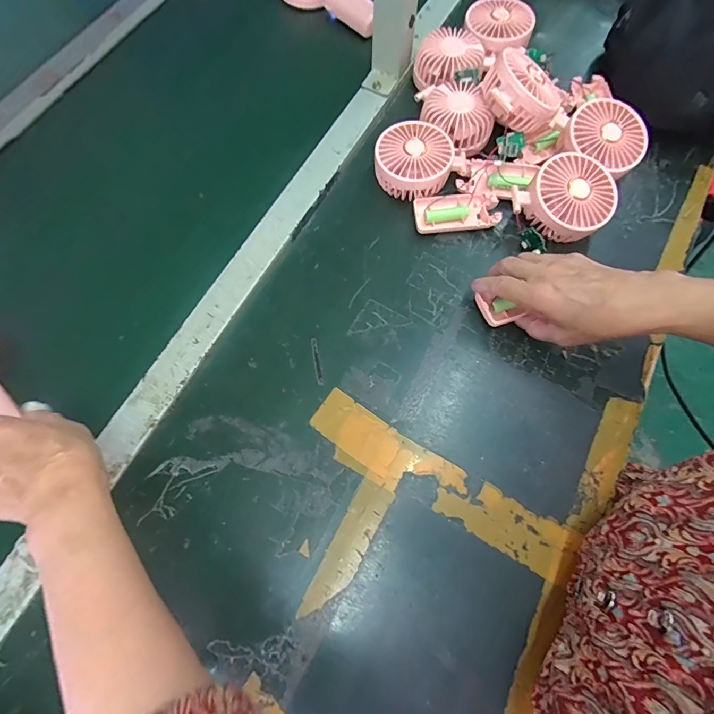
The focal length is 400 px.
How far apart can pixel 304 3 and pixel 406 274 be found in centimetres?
49.9

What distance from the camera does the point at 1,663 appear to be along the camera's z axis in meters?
0.33

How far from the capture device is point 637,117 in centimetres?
45.2

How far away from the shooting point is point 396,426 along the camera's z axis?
38.8cm

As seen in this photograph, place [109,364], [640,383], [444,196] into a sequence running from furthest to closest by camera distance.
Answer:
[109,364] → [444,196] → [640,383]

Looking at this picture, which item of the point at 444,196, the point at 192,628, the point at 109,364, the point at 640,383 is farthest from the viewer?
the point at 109,364

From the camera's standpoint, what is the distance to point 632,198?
47.6 centimetres

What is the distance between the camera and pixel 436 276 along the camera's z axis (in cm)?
44.6

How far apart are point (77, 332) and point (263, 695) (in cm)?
49.0

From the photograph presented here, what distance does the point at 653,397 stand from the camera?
3.819ft

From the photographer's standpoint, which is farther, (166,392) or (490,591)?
(166,392)

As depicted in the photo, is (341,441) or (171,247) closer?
(341,441)

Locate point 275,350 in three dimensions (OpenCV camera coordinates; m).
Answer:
(-0.085, -0.007, 0.418)

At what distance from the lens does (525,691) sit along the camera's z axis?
311mm

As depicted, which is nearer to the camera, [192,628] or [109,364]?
[192,628]

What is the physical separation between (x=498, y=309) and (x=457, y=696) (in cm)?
33.6

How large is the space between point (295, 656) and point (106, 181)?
1.992 feet

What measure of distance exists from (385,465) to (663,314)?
0.26 metres

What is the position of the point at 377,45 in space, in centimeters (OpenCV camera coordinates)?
(2.7, -41.3, 52.6)

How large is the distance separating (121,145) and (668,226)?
697 mm

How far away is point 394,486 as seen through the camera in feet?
1.21

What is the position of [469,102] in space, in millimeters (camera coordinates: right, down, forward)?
(138, -311, 485)

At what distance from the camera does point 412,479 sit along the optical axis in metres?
0.37
